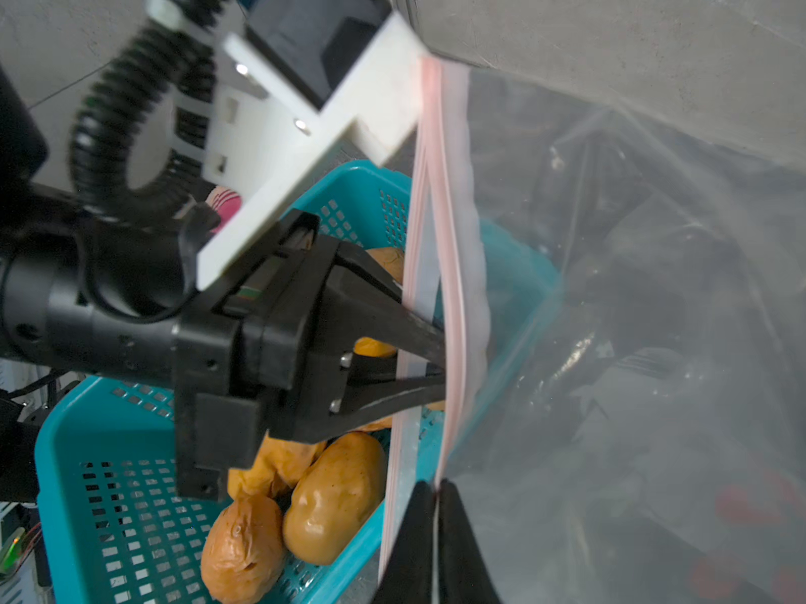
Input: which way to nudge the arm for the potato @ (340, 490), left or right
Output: left
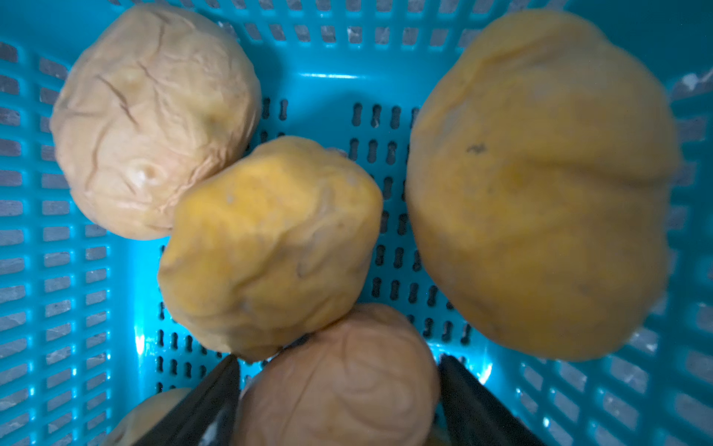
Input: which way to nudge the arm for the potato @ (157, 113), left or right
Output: left
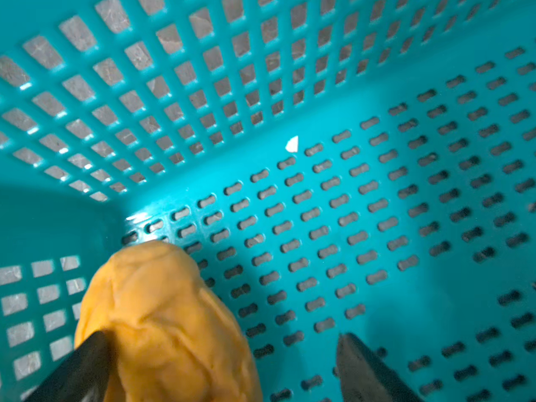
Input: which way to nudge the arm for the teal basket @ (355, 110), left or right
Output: right
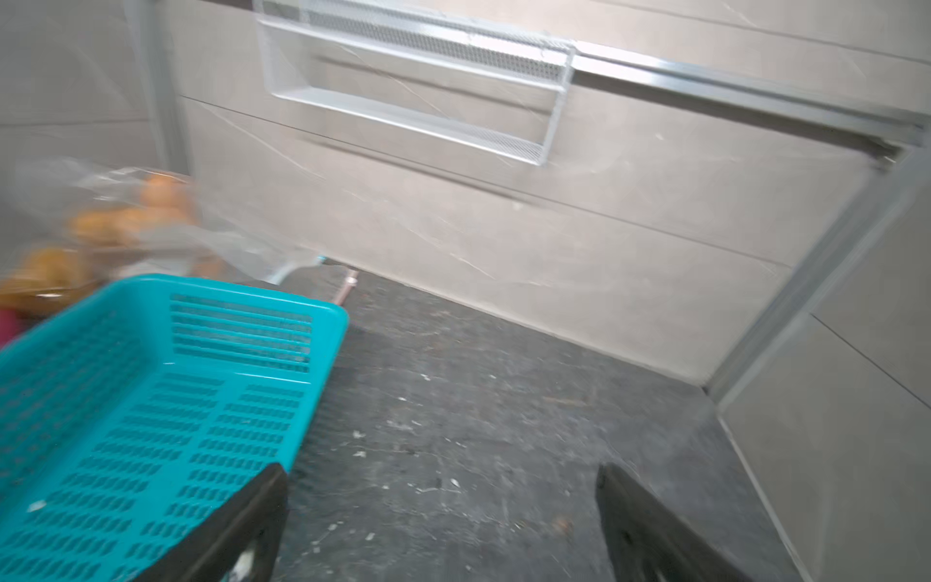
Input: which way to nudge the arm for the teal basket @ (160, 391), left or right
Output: left
